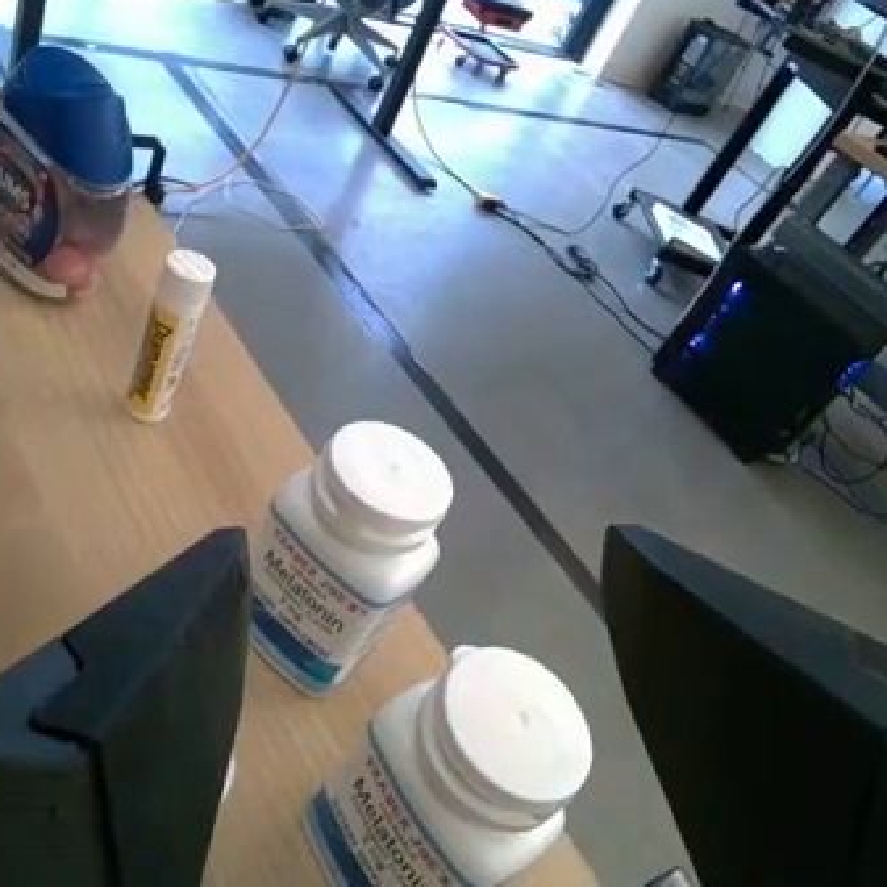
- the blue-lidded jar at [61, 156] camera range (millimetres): 325
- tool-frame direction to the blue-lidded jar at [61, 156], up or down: up
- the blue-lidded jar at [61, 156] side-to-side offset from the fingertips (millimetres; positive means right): -125
